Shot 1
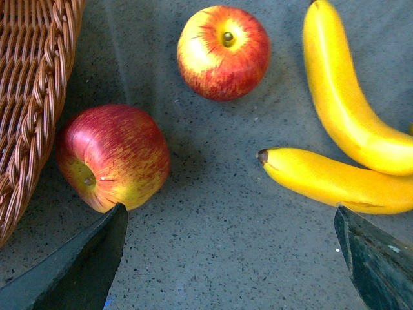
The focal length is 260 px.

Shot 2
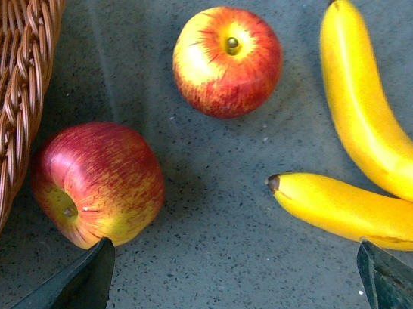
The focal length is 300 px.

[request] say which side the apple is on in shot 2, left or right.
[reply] Left
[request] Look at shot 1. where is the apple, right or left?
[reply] Left
